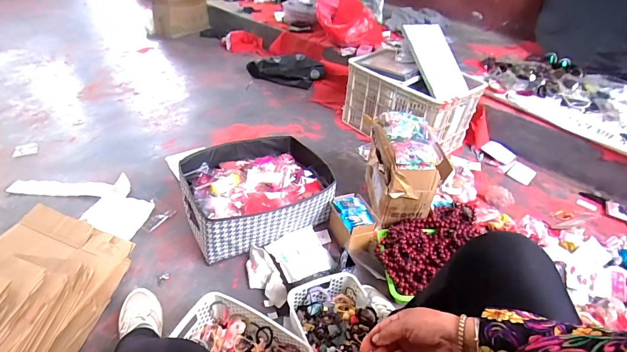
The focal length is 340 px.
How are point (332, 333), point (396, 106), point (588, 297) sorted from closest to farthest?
point (332, 333)
point (588, 297)
point (396, 106)

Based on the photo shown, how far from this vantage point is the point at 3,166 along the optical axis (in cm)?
129.5

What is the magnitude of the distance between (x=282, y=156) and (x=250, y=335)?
621 mm

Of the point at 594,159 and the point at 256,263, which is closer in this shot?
the point at 256,263

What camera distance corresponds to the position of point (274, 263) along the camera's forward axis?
97.9 centimetres

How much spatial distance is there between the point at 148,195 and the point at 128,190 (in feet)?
0.21

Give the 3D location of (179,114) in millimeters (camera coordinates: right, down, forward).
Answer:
(-681, -314, 1748)

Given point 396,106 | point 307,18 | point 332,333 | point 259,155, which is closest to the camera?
point 332,333

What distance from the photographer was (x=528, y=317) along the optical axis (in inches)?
16.67

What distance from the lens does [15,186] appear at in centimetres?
120.5

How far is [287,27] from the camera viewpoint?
2.46 m

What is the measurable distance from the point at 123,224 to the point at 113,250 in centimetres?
21.2

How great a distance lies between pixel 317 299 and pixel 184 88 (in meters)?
1.64

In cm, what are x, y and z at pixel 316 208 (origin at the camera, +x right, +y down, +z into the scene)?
(0.8, 9.8, 105.0)

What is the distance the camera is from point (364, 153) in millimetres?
1494

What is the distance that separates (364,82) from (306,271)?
95.5 cm

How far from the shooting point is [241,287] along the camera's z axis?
929 mm

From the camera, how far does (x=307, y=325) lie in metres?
0.79

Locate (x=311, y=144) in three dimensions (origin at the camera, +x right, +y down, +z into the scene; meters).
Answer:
(-0.010, -0.147, 1.623)

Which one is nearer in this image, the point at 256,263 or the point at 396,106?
the point at 256,263

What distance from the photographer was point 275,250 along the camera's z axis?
3.325 feet

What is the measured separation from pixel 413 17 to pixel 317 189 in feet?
6.07

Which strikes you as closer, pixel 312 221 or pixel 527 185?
pixel 312 221
